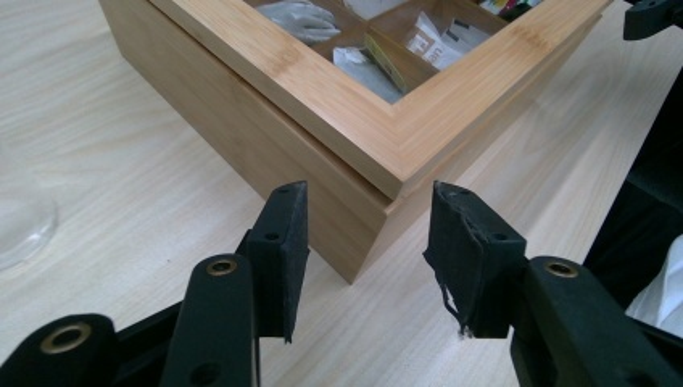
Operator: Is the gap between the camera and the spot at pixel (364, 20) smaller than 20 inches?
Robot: Yep
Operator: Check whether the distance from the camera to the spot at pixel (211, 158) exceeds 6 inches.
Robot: Yep
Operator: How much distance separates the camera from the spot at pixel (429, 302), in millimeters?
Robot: 183 millimeters
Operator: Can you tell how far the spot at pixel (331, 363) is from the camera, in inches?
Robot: 6.3 inches
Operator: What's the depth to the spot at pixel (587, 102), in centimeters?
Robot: 29.6 centimeters
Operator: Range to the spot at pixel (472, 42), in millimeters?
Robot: 212 millimeters
